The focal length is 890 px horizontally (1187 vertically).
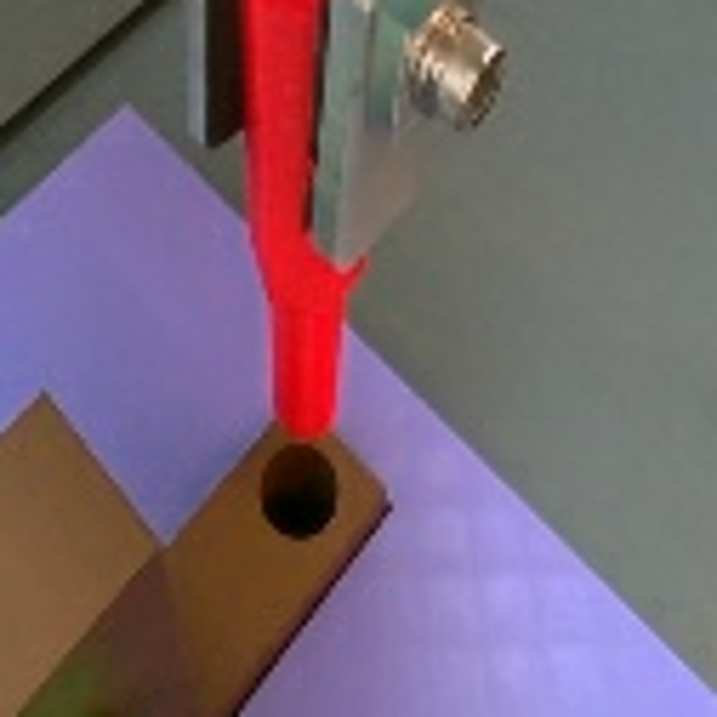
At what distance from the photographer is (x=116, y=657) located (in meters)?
0.138

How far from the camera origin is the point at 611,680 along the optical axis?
0.689ft

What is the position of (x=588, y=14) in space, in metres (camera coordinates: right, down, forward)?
(0.096, -0.109, 0.388)

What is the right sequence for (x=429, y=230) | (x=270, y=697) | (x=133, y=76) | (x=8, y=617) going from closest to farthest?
1. (x=8, y=617)
2. (x=270, y=697)
3. (x=429, y=230)
4. (x=133, y=76)

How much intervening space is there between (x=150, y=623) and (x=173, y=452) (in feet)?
0.289

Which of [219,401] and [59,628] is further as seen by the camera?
[219,401]

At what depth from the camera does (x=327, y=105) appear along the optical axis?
0.404 feet

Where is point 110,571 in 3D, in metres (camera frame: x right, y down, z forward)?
(-0.037, 0.024, 0.129)

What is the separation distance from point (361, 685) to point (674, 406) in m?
0.150

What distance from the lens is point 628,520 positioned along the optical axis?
0.288 meters

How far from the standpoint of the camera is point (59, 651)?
0.406 feet

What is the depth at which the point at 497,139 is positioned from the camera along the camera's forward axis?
35.4cm

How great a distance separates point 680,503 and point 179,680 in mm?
184

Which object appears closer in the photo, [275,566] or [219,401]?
[275,566]

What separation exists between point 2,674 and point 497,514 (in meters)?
0.134

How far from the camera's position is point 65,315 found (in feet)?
0.800

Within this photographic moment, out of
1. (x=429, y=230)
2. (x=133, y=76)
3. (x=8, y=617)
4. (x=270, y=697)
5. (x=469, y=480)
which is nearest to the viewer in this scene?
(x=8, y=617)

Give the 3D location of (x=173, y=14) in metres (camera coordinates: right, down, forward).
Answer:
(-0.081, -0.113, 0.380)

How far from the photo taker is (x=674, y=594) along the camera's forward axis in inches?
10.94

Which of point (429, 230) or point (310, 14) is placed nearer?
point (310, 14)

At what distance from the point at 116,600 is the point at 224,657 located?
0.072 m

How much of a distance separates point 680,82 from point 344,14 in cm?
29.3

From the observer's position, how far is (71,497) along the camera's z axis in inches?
5.26
